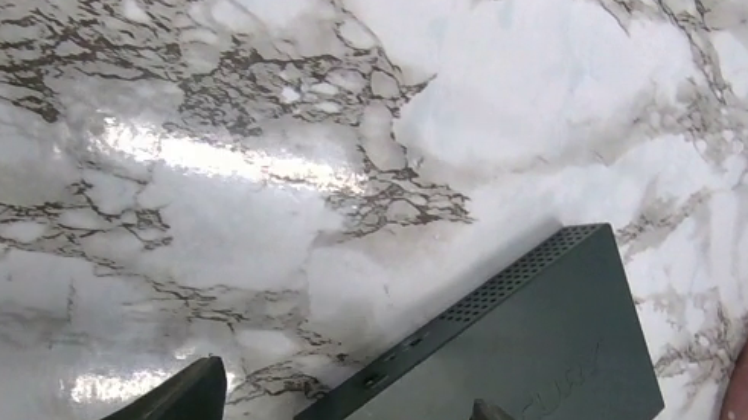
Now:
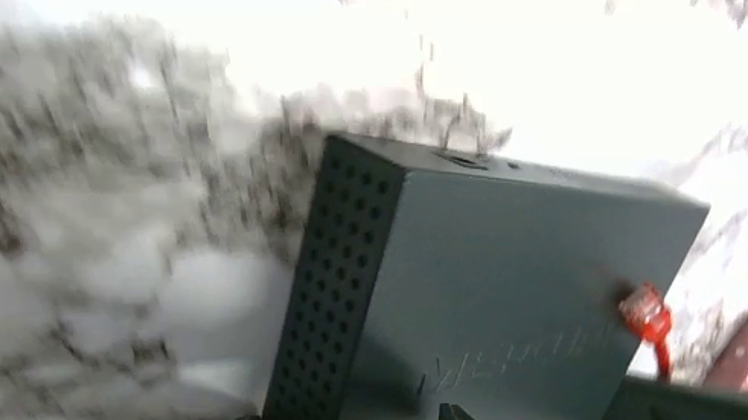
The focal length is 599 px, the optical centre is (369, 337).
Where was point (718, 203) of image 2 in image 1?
[669, 178]
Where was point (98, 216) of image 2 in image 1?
[106, 103]
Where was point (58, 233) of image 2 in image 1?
[80, 111]
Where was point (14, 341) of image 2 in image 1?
[51, 188]
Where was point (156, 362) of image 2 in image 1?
[153, 228]
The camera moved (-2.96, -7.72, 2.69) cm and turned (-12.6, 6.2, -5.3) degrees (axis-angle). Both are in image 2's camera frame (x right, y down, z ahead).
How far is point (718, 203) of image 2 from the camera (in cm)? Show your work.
Match in image 1: (669, 178)
Lens distortion: small
Corrected for the turn = (669, 178) rotated by (12.6, -6.2, 5.3) degrees = (632, 66)
Shift in y = 66 − 203 = -137 px
Pixels from centre = 66 − 337 = -271 px
Depth = (focal length × move down − pixels from centre × move ahead) / shift = (599 × (-7.72) − (-271) × 2.69) / (-137) = (-4624.28 − (-728.99)) / (-137) = -3895.29 / (-137) = 28.4 cm
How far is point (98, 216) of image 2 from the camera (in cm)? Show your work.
Match in image 1: (106, 103)
Lens distortion: small
Corrected for the turn = (106, 103) rotated by (12.6, -6.2, 5.3) degrees = (17, -120)
Shift in y = -120 − 216 = -336 px
Pixels from centre = -120 − 337 = -457 px
Depth = (focal length × move down − pixels from centre × move ahead) / shift = (599 × (-7.72) − (-457) × 2.69) / (-336) = (-4624.28 − (-1229.33)) / (-336) = -3394.95 / (-336) = 10.1 cm
